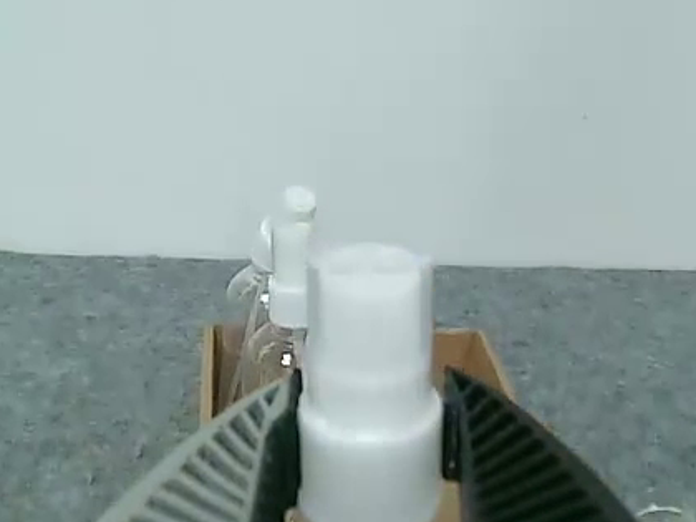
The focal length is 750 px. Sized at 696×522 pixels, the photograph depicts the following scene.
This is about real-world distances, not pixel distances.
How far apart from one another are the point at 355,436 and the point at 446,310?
35.8 cm

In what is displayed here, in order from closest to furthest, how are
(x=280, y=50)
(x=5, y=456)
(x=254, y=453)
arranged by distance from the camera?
(x=254, y=453)
(x=5, y=456)
(x=280, y=50)

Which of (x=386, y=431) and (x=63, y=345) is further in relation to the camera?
(x=63, y=345)

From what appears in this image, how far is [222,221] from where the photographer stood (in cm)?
55.0

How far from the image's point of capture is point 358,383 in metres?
0.113

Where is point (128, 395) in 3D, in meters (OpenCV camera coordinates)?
(-0.109, 0.067, 0.382)

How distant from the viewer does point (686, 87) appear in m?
0.536

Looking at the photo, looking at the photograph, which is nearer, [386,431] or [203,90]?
[386,431]

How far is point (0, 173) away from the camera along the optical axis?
20.09 inches

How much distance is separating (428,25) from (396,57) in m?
0.029

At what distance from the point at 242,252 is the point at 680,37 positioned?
1.149 feet

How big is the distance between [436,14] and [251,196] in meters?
0.180

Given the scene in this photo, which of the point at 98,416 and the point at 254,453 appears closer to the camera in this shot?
the point at 254,453

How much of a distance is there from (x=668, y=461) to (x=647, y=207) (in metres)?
0.266

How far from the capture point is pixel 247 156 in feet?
1.726

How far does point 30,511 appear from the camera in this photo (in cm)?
31.9

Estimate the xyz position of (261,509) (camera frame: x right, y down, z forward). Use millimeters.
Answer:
(-11, 31, 95)

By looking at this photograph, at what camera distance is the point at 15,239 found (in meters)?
0.530

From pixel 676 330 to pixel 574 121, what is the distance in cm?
16.8

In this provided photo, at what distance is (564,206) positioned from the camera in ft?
1.896

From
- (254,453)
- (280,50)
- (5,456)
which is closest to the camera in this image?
(254,453)

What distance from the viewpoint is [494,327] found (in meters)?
0.457

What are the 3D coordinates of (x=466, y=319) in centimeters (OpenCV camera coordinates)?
(7.4, 3.6, 46.0)
